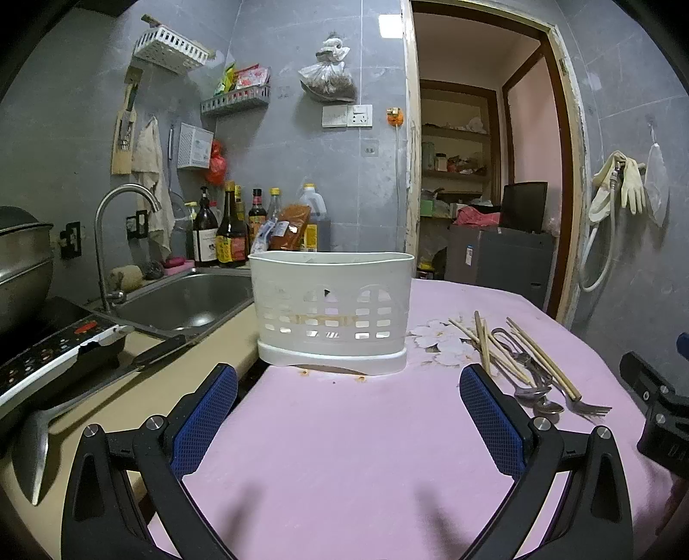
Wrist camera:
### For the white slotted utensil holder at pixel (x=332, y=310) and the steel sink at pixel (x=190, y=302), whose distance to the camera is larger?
steel sink

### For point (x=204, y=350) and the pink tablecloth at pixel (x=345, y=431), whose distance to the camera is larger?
point (x=204, y=350)

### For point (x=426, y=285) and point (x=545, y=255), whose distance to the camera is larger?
point (x=545, y=255)

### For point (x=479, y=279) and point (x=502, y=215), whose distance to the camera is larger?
point (x=502, y=215)

